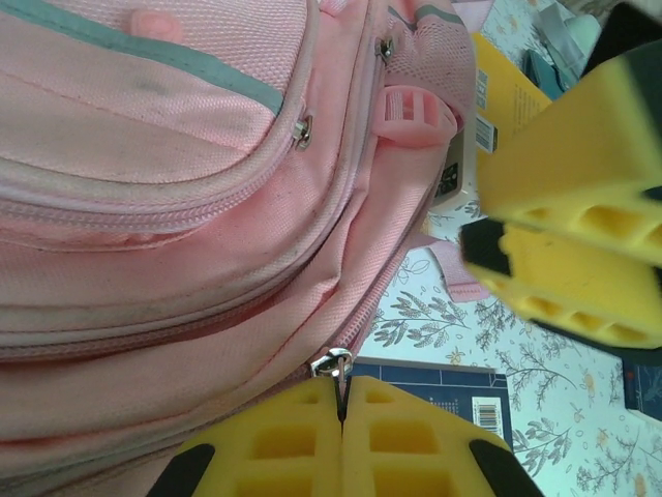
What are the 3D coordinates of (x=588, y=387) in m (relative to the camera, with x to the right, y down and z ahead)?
(0.229, 0.125, 0.360)

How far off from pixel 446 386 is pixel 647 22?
0.675ft

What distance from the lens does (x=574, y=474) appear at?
1.039 feet

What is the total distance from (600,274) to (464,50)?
0.423 feet

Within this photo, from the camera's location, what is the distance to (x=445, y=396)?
0.252 metres

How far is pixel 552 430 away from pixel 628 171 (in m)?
0.312

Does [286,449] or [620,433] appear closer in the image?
[286,449]

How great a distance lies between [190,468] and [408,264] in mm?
230

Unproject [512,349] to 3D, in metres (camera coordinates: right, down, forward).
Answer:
(0.139, 0.079, 0.314)

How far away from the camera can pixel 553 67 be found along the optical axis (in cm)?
47.8

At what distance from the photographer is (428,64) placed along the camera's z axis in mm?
187

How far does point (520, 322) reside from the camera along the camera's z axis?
329 mm

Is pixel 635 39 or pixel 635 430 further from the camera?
pixel 635 430

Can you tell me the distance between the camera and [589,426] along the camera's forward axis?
1.131ft

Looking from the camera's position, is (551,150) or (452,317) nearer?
(551,150)

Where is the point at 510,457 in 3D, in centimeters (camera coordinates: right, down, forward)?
(2.5, 3.0, 5.8)

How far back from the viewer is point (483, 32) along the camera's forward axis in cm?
42.4

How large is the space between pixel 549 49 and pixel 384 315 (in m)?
0.452

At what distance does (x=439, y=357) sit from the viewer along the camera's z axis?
10.58 inches

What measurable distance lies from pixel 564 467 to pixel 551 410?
0.042 meters

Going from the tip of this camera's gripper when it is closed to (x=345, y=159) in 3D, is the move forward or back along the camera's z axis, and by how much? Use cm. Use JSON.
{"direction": "forward", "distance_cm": 6.6}

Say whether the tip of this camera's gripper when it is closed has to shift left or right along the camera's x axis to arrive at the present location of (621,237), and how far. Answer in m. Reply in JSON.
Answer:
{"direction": "right", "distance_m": 0.060}

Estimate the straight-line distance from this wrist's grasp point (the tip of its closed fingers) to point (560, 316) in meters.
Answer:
0.077

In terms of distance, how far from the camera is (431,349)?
26.7cm

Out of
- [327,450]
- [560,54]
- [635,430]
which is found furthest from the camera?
[560,54]

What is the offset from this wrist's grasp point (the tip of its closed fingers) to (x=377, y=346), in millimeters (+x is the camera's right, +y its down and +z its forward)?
(24, 24, 150)

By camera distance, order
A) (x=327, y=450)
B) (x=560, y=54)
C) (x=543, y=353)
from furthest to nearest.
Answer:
(x=560, y=54) > (x=543, y=353) > (x=327, y=450)
